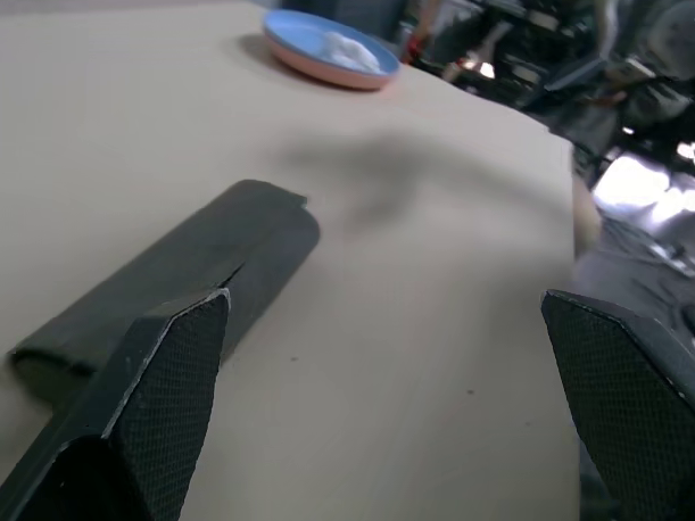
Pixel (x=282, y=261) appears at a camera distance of 0.239 m.
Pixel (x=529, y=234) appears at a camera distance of 0.383 m.
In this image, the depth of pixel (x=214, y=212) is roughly 0.236 m.
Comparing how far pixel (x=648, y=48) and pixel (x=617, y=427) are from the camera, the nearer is pixel (x=617, y=427).
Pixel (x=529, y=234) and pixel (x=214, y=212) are 0.269 m apart.
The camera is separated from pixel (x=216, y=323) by 0.093 m.
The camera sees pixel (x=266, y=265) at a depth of 0.225 m.
